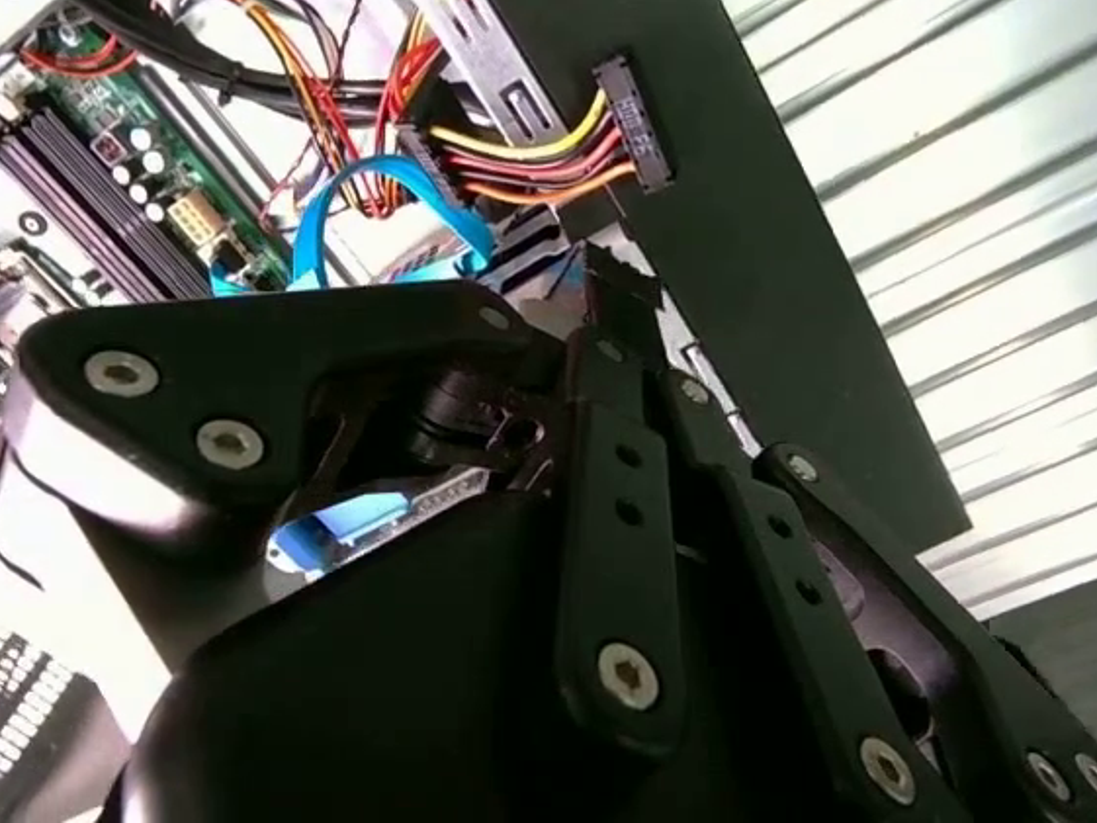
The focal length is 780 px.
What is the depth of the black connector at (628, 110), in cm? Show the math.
True size ≈ 2.5 cm
Edges: (608, 61), (662, 189)
Size in the image = √((662 - 608)² + (189 - 61)²) = 139 px
Distance = focal length × true size / size in the image = 780 × 2.5 / 139 = 14.0 cm
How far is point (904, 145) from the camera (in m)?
0.331
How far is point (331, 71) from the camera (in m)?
0.283
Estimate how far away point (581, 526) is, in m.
0.078
